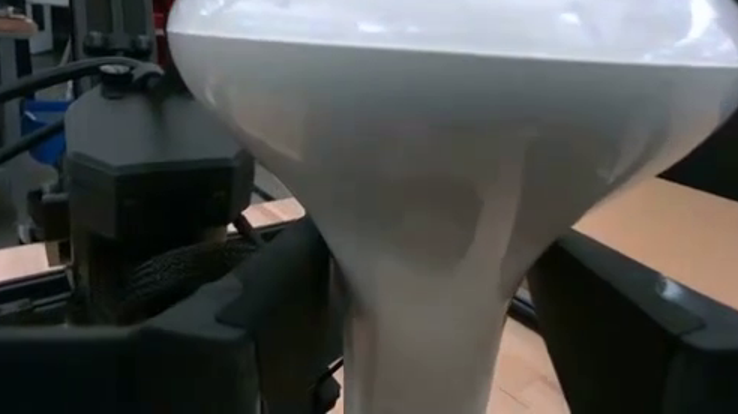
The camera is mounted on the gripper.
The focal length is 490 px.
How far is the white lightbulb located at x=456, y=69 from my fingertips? 5.6 centimetres
